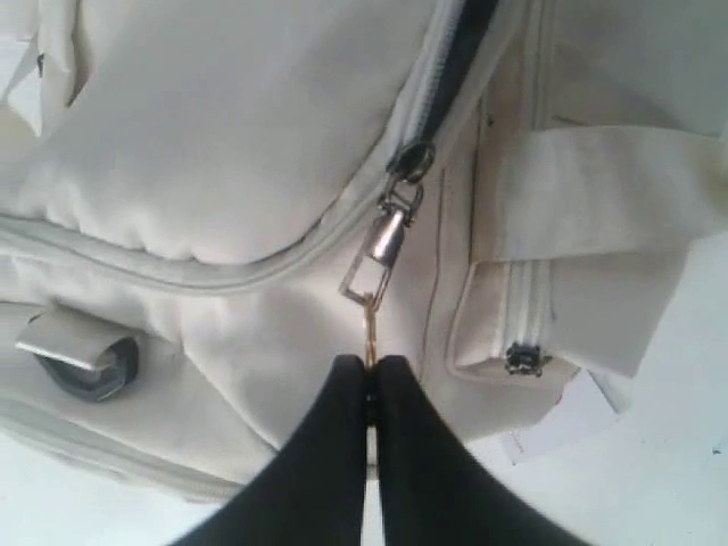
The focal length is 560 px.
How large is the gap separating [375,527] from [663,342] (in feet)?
0.695

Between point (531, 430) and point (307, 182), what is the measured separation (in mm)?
235

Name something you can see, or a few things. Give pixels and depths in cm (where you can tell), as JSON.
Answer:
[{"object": "thin gold ring", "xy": [370, 330]}, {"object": "strap clip", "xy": [84, 357], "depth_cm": 19.0}]

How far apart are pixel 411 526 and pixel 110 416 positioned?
167mm

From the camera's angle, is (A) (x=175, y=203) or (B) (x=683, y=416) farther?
(B) (x=683, y=416)

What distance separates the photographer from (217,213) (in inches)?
6.63

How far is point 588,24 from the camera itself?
0.241m

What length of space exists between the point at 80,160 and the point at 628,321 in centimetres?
19.5

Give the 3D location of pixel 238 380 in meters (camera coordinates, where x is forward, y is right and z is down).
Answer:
(0.166, -0.037, 0.039)

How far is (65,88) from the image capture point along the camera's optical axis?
0.323 metres

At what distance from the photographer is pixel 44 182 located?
0.201 meters

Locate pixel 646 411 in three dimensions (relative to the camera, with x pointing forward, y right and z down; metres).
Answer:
(0.296, 0.148, 0.085)

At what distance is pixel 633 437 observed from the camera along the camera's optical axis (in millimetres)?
300

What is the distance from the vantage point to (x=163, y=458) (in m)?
0.187

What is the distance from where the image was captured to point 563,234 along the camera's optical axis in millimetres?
160

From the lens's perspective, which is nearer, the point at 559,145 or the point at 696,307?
the point at 559,145

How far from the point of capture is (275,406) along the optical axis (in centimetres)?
16.1

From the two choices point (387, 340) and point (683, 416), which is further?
point (683, 416)
